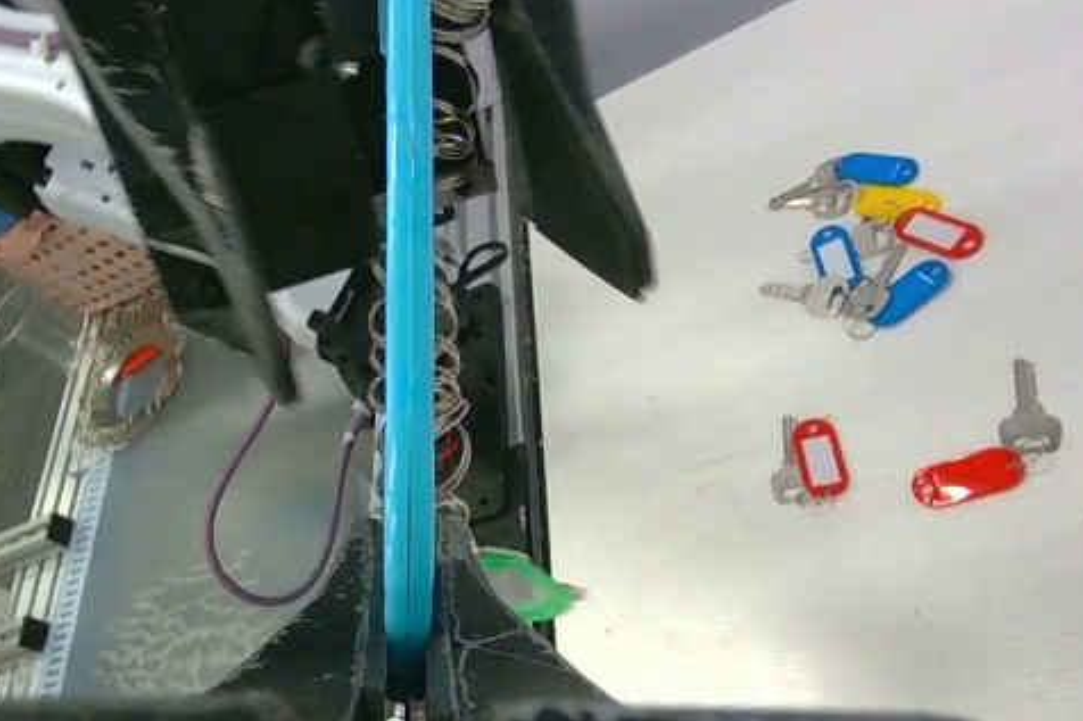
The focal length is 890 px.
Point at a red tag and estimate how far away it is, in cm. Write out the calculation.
Pixel: (927, 228)
Opposite edges: (898, 219), (980, 248)
Span in pixels = √((980 − 898)² + (248 − 219)²) = 87 px
Actual span ≈ 4.6 cm
Depth = focal length × actual span / span in pixels = 890 × 4.6 / 87 = 47.1 cm
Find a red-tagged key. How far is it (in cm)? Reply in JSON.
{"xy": [993, 471], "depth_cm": 42.3}
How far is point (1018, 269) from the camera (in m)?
0.463
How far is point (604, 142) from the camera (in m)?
0.181
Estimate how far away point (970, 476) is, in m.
0.428
